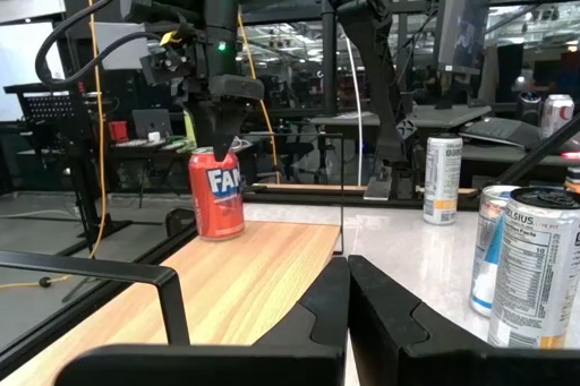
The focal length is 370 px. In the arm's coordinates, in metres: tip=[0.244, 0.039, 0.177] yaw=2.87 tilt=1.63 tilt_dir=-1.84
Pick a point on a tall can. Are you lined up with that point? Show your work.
Tall can: pixel (548, 214)
Where the gripper would land if lowered straight down: below the picture
Error right in the picture: about 0.158 m
Error up in the picture: about 0.146 m
Picture right, in the arm's axes = (cos(yaw), sin(yaw)) = (cos(2.87), sin(2.87)) = (-0.963, 0.268)
Picture up, in the arm's axes = (-sin(yaw), cos(yaw)) = (-0.268, -0.963)
Move = error right * picture right + error up * picture up = 0.158 * (-0.963, 0.268) + 0.146 * (-0.268, -0.963) = (-0.191, -0.098) m
Target = tip + move = (0.244, 0.039) + (-0.191, -0.098) = (0.053, -0.059) m
Distance to move = sqrt((-0.191)^2 + (-0.098)^2) = 0.215 m
Lined up (within 0.02 m)? 0.215 >= 0.02, so no
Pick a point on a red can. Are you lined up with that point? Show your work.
Red can: pixel (213, 176)
Where the gripper would land if lowered straight down: below the picture
Error right in the picture: about -0.135 m
Error up in the picture: about 0.359 m
Picture right, in the arm's axes = (cos(yaw), sin(yaw)) = (cos(2.87), sin(2.87)) = (-0.963, 0.268)
Picture up, in the arm's axes = (-sin(yaw), cos(yaw)) = (-0.268, -0.963)
Move = error right * picture right + error up * picture up = -0.135 * (-0.963, 0.268) + 0.359 * (-0.268, -0.963) = (0.034, -0.382) m
Target = tip + move = (0.244, 0.039) + (0.034, -0.382) = (0.278, -0.343) m
Distance to move = sqrt(0.034^2 + (-0.382)^2) = 0.384 m
Lined up (within 0.02 m)? 0.384 >= 0.02, so no
